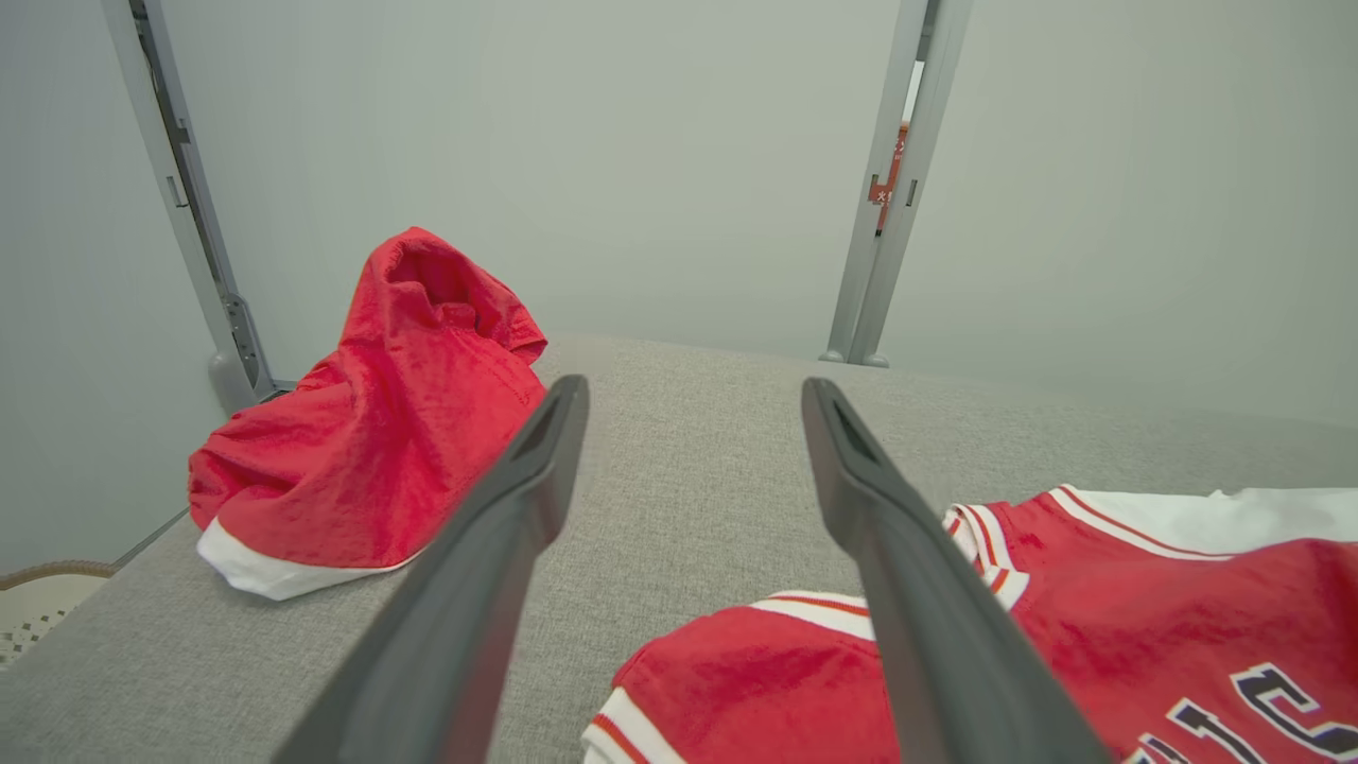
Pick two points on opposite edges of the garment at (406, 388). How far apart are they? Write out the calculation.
Actual span ≈ 20.0 cm
Edge pixels: (233, 585), (501, 283)
Span in pixels = √((501 − 233)² + (585 − 283)²) = 404 px
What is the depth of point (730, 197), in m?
0.70
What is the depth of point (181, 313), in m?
0.58
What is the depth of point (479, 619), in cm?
6.3
